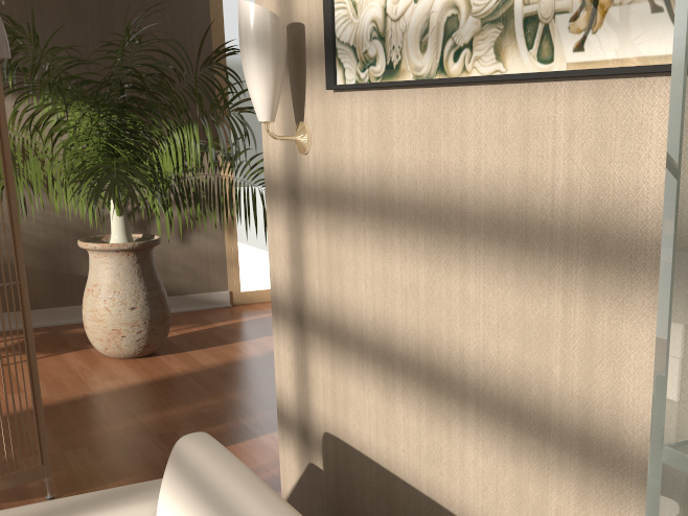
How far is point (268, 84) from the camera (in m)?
2.195
